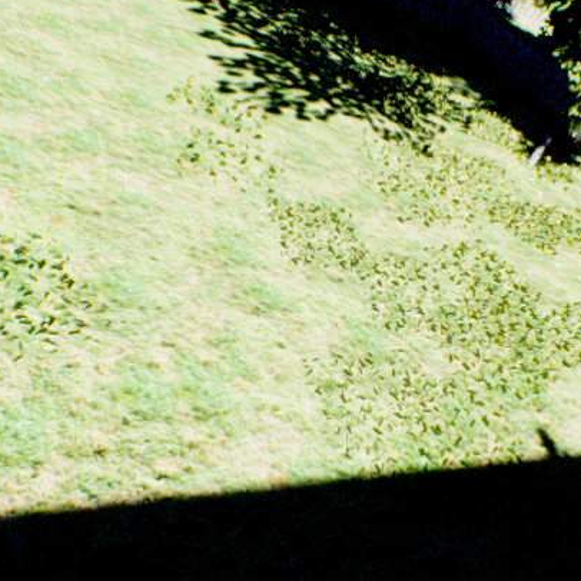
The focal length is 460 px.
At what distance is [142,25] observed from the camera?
950 centimetres

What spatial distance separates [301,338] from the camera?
4908mm

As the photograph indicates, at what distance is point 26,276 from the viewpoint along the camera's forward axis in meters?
4.48

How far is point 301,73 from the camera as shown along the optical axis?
35.8ft

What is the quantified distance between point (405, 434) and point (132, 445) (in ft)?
8.05

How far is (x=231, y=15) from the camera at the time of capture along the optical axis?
11.9 m

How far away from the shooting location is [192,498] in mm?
3460

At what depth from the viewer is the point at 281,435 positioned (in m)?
4.02

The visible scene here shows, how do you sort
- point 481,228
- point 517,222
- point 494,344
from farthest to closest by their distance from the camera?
point 517,222 → point 481,228 → point 494,344

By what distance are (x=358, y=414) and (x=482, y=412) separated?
5.17 feet

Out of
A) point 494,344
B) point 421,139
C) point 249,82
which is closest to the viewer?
point 494,344

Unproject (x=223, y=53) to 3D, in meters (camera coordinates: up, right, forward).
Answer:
(4.89, -1.31, 9.96)

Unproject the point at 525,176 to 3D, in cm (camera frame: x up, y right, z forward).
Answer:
(283, 589, 1085)

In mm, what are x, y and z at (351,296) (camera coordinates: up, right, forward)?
(-90, 779, 5634)

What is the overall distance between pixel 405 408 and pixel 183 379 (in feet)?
7.28

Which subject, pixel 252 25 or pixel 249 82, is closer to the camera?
pixel 249 82

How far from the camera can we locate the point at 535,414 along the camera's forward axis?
5.10m

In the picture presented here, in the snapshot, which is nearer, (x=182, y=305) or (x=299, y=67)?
(x=182, y=305)

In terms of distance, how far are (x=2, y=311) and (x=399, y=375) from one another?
375 centimetres

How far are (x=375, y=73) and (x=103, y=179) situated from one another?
33.3 ft

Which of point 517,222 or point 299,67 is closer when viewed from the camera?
point 517,222

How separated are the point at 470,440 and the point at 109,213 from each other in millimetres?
4623

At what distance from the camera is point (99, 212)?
5371 mm
